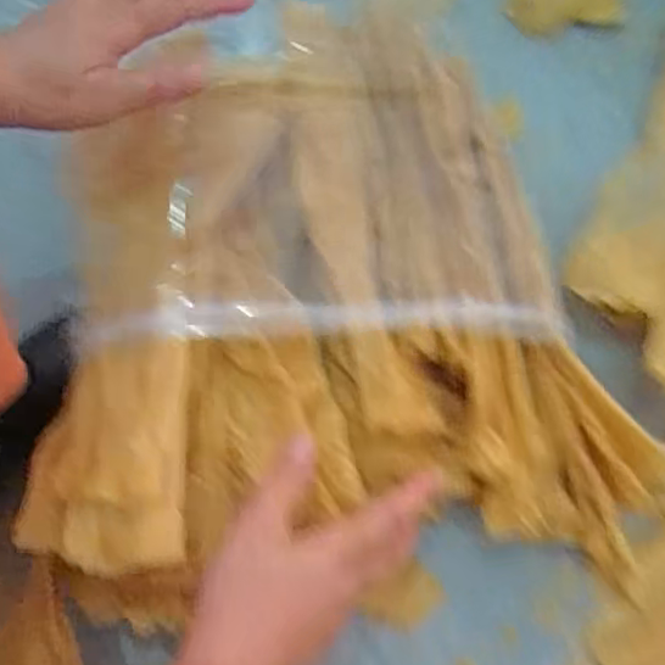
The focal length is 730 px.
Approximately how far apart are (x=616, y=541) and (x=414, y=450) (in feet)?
0.588

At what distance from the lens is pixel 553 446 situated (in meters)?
0.496

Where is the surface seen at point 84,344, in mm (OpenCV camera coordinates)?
(-150, 7, 442)

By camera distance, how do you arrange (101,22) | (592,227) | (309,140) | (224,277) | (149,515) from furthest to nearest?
1. (592,227)
2. (309,140)
3. (224,277)
4. (101,22)
5. (149,515)

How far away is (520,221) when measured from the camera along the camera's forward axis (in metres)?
0.522

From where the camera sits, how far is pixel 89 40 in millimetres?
402

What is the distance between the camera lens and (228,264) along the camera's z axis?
1.506ft

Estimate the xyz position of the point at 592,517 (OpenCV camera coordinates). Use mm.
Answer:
(182, 130, 512)

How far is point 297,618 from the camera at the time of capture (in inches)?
13.33

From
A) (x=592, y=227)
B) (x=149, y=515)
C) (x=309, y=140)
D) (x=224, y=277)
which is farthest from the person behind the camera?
(x=592, y=227)

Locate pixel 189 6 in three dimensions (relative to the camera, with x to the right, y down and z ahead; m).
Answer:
(-0.081, -0.183, 0.416)

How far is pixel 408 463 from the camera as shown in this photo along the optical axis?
455 mm

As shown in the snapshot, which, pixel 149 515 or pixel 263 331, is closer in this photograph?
pixel 149 515

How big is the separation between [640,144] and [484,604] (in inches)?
16.03

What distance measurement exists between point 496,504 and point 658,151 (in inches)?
13.73

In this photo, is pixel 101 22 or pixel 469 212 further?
pixel 469 212

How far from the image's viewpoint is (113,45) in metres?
0.409

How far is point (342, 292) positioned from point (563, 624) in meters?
0.302

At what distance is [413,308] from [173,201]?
16.5 cm

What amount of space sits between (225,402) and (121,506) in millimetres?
95

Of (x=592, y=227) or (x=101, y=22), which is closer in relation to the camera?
(x=101, y=22)

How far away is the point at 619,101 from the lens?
0.653 metres

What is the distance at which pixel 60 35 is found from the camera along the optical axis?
0.399 metres
